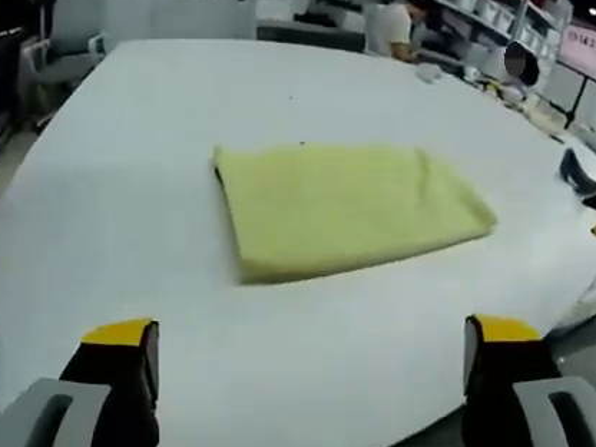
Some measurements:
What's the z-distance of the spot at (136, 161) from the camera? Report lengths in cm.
36 centimeters
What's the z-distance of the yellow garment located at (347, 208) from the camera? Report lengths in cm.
36 centimeters
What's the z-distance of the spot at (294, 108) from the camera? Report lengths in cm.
56 centimeters
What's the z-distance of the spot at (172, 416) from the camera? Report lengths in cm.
17 centimeters
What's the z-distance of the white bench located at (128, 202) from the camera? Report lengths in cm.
31 centimeters
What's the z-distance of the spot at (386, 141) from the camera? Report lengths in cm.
53 centimeters
